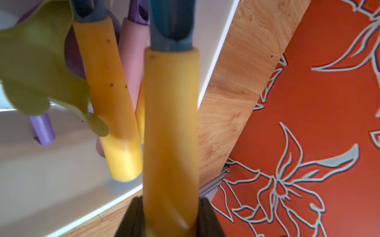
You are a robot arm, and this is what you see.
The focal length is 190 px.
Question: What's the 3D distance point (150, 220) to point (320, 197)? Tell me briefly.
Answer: Estimated: 61.7 cm.

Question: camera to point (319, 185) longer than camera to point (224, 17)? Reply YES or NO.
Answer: YES.

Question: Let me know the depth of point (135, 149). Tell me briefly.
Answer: About 12.5 cm from the camera.

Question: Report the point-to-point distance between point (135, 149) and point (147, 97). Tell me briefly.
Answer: Roughly 7.0 cm.

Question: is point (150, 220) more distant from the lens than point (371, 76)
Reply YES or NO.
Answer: NO.

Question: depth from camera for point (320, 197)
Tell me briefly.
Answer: Estimated at 56.2 cm.

